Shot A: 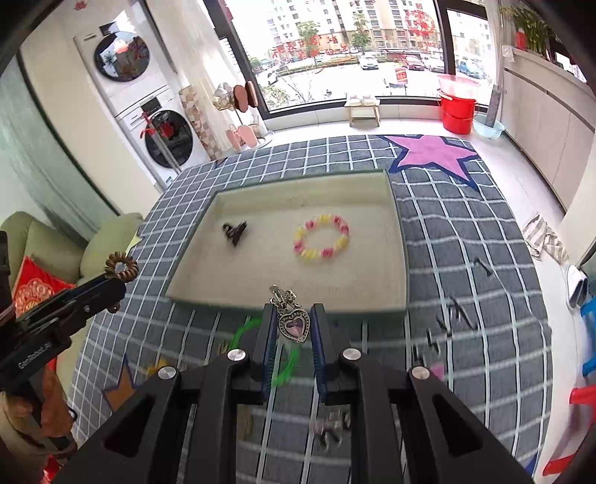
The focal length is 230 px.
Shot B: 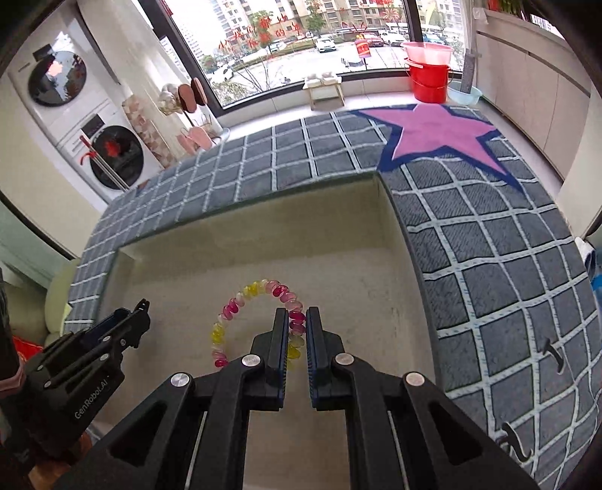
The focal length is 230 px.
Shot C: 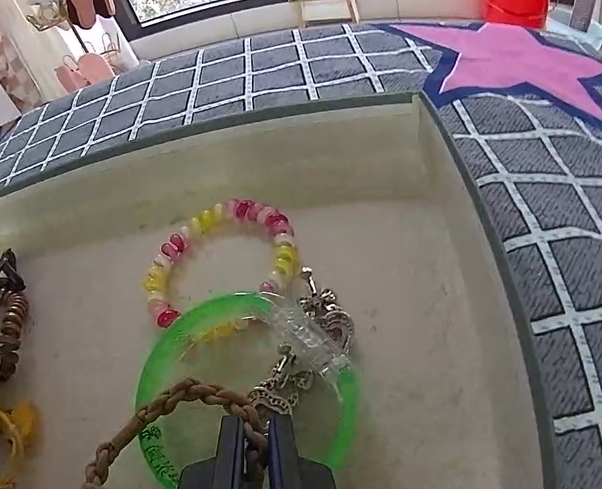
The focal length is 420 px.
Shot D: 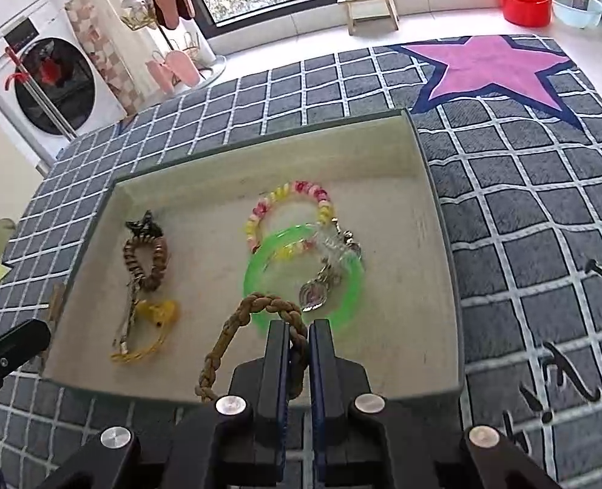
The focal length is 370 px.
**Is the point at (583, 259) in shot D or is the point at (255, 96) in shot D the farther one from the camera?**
The point at (255, 96) in shot D is more distant.

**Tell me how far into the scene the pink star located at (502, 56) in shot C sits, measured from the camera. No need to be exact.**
282 mm.

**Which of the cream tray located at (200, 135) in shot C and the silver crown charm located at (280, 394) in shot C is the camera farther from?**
The more distant is the cream tray.

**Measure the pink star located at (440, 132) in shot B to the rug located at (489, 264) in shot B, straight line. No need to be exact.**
Close to 178 mm.

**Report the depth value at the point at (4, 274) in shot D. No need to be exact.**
Somewhere near 395 mm.

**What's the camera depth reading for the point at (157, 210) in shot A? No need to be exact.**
Approximately 506 mm.

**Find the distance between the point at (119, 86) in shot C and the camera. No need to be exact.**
I'd say 350 mm.

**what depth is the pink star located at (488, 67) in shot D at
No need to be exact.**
About 327 mm.

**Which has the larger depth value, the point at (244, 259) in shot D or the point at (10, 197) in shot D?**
The farther one is the point at (10, 197) in shot D.

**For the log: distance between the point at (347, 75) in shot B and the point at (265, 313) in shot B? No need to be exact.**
Approximately 1874 mm.

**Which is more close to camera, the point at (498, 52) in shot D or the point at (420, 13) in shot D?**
The point at (498, 52) in shot D is closer.

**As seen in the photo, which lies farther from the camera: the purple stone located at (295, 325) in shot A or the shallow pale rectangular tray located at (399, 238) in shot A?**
That would be the shallow pale rectangular tray.

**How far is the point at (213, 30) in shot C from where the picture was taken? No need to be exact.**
Depth: 1777 mm.

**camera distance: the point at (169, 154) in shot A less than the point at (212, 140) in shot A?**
yes

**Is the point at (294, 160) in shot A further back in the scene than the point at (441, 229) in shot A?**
yes

